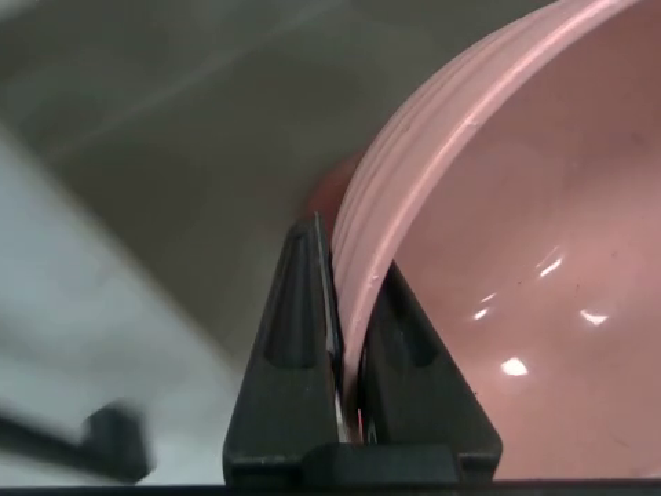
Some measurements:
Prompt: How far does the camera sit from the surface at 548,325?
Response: 6.5 inches

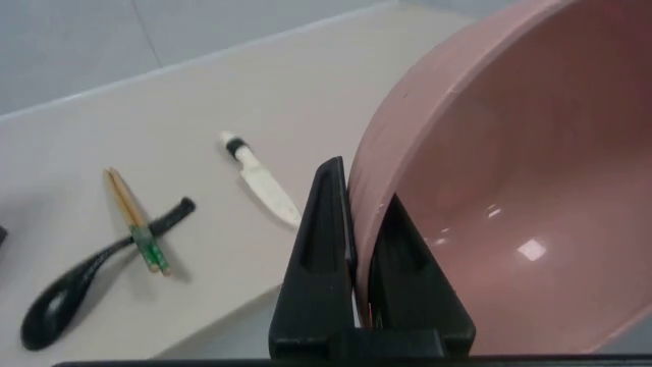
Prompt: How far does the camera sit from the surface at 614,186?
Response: 5.4 inches

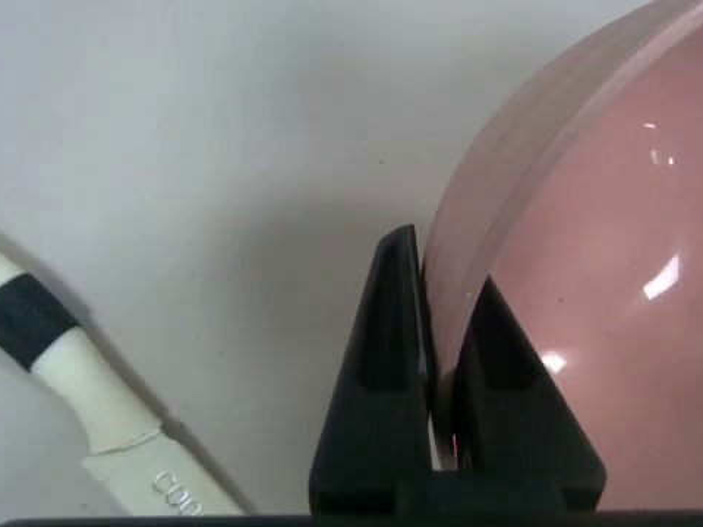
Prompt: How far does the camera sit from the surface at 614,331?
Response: 5.8 inches

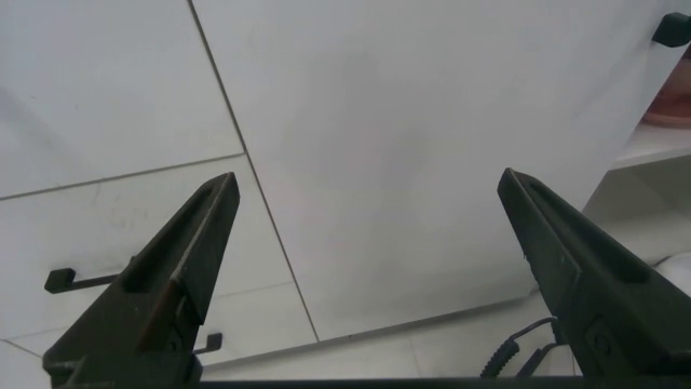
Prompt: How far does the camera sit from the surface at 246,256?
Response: 15.8 inches

